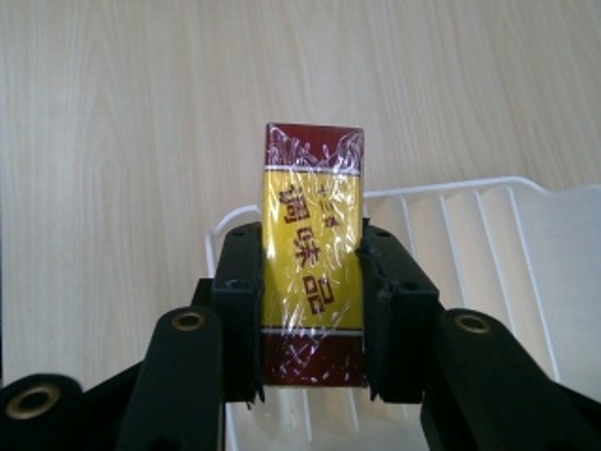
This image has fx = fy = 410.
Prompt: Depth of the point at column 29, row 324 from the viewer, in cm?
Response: 24.9 cm

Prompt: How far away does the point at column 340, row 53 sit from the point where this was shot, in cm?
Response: 34.0 cm

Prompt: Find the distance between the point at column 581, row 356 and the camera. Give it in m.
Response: 0.296 m

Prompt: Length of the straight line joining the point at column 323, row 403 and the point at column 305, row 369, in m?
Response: 0.209 m

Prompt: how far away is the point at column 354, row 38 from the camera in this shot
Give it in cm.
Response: 34.6 cm

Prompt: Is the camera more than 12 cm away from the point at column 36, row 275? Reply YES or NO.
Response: YES

